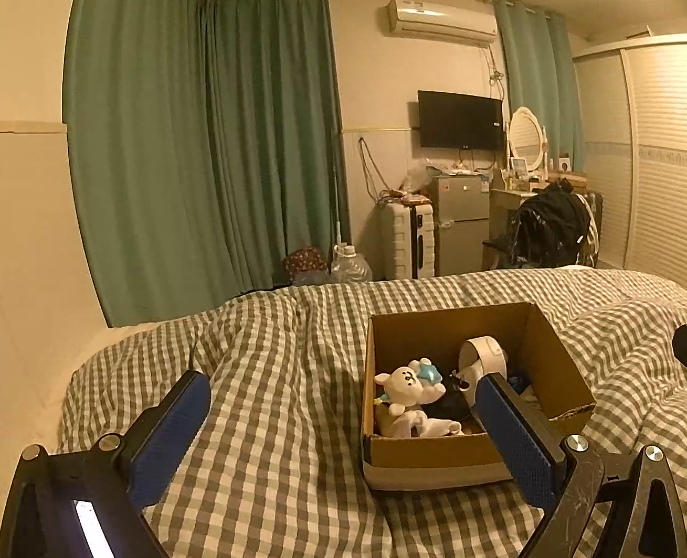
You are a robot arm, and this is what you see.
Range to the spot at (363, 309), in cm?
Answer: Roughly 55.8 cm from the viewpoint.
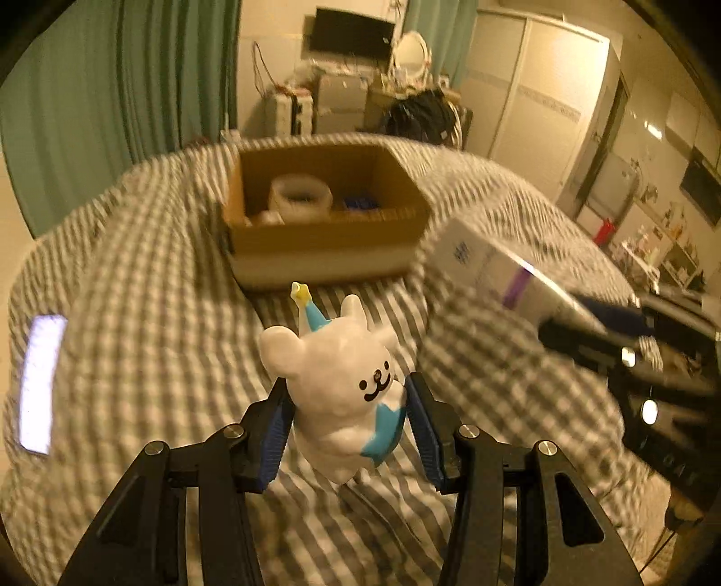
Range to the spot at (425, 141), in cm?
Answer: Roughly 131.3 cm from the viewpoint.
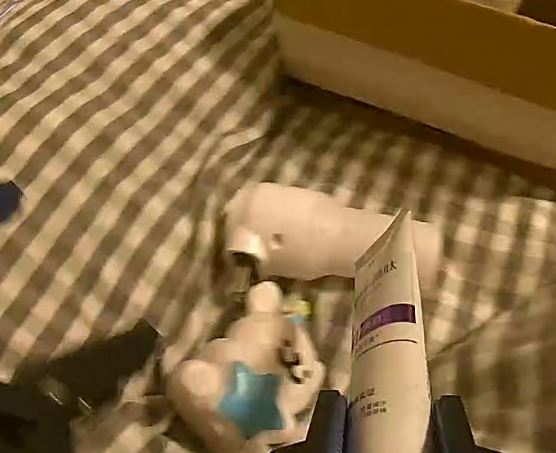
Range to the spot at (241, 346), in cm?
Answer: Roughly 19.0 cm from the viewpoint.
